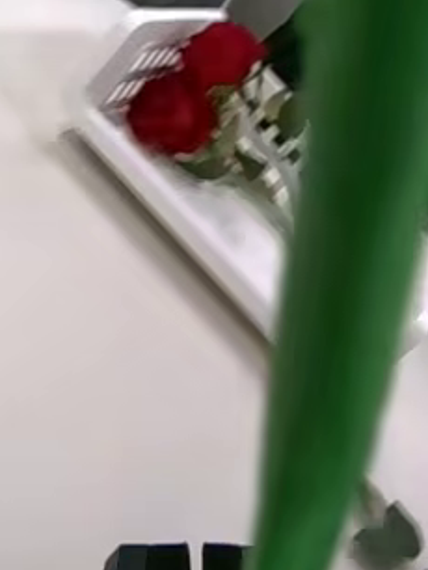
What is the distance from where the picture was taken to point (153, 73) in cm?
72.1

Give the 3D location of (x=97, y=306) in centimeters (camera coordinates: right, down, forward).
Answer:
(-8.2, 1.4, 51.8)

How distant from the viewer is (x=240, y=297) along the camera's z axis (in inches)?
24.33

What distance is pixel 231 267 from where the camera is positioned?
612mm

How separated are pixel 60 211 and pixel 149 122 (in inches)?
6.58

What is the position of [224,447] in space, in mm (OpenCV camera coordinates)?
(7, 111, 521)

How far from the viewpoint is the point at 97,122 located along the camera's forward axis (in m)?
0.60

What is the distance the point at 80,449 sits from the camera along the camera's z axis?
426mm

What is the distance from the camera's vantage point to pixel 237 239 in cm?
72.4

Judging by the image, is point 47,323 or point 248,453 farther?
point 248,453

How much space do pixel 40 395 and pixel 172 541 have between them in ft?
0.38

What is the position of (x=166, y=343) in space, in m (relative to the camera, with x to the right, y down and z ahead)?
(-0.035, 0.042, 0.551)

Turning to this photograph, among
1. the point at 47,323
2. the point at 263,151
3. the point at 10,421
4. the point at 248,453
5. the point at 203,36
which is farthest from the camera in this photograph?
the point at 263,151

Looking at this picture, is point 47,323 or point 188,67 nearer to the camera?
point 47,323

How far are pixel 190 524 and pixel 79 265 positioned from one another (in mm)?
194

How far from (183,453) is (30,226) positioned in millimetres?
189

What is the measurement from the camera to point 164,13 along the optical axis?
2.125ft

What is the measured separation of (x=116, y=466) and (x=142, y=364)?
9.2 cm

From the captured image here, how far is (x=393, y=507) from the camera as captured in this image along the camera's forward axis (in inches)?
24.82

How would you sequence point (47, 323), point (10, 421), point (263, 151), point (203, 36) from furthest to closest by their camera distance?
point (263, 151), point (203, 36), point (47, 323), point (10, 421)

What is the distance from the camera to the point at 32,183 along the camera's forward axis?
21.76 inches

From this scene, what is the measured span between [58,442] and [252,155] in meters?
0.43

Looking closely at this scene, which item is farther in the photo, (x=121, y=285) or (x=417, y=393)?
(x=417, y=393)
